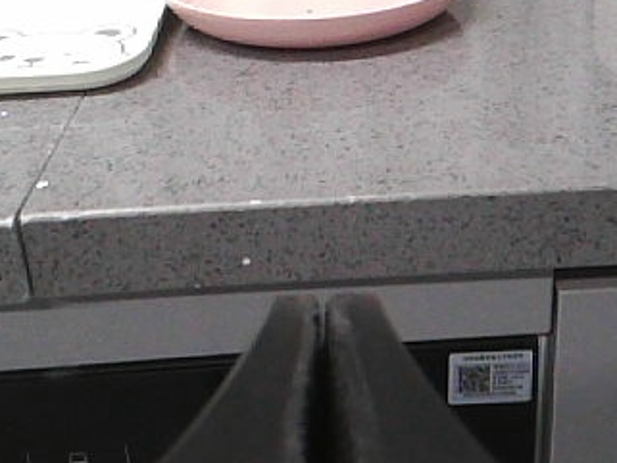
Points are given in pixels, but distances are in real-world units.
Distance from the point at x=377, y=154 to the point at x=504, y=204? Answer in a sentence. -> The Euclidean distance from the point at x=504, y=204 to the point at x=377, y=154 measures 6.3 centimeters.
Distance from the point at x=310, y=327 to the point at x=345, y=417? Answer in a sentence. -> The Euclidean distance from the point at x=345, y=417 to the point at x=310, y=327 measures 1.5 centimeters.
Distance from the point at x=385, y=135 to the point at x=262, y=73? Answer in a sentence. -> The Euclidean distance from the point at x=262, y=73 to the point at x=385, y=135 measures 10.4 centimeters.
